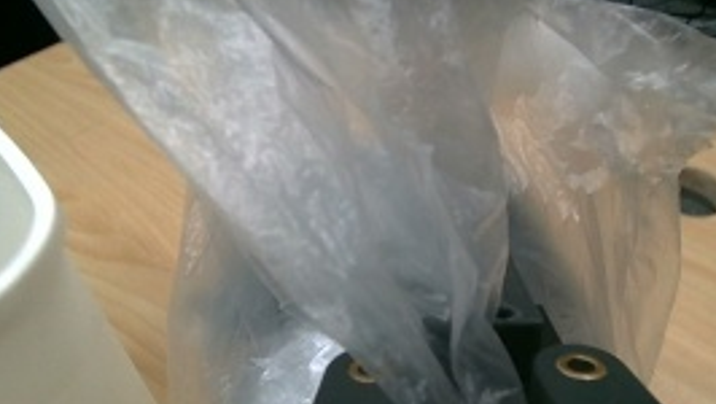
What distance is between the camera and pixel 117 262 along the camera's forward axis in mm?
370

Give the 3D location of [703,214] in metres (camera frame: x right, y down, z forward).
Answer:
(0.221, 0.008, 0.361)

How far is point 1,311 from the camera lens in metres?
0.151

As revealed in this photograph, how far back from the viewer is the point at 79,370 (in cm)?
18.9

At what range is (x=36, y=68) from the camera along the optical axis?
555mm

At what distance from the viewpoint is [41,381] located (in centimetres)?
17.6

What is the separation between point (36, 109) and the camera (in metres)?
0.505

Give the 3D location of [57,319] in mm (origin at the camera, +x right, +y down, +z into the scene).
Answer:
(-87, 34, 172)

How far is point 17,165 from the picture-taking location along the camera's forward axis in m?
0.181

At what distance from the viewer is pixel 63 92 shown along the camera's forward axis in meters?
0.521

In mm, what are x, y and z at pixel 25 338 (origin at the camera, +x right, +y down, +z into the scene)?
(-91, 37, 163)

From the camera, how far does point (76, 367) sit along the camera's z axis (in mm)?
188

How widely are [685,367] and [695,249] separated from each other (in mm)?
87
